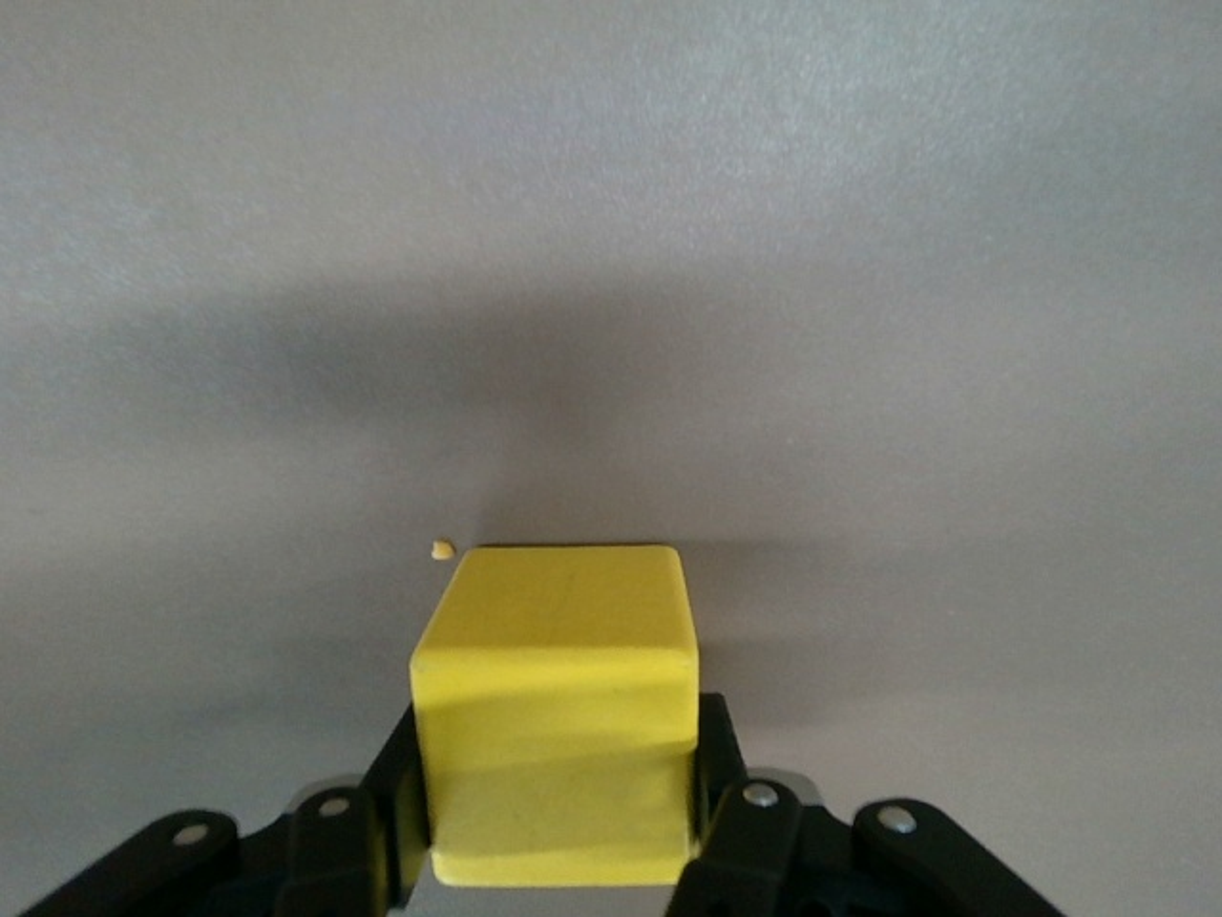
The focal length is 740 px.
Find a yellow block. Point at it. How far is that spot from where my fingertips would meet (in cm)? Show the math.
Where the fingertips would meet: pixel (567, 730), depth ≈ 16.4 cm
Yellow block: pixel (554, 663), depth ≈ 12.3 cm
Ahead = object depth - fingertip depth = 12.3 - 16.4 = -4.1 cm
Right of the fingertips ≈ 0.1 cm
Down from the fingertips ≈ -2.6 cm
Total distance = sqrt(ahead^2 + right^2 + down^2) = sqrt((-4.1)^2 + 0.1^2 + (-2.6)^2) = 4.9 cm
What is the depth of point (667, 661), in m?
0.123
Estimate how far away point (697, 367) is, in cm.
15.2
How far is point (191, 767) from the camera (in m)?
0.187
